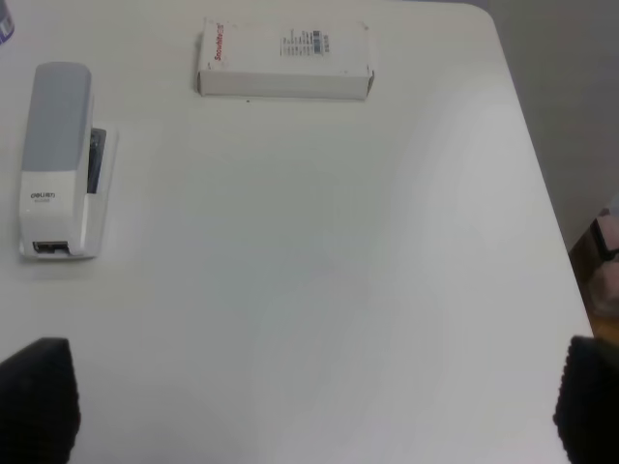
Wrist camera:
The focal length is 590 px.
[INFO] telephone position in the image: Not in the image.
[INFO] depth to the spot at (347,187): 0.49m.
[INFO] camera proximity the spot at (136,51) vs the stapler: The stapler.
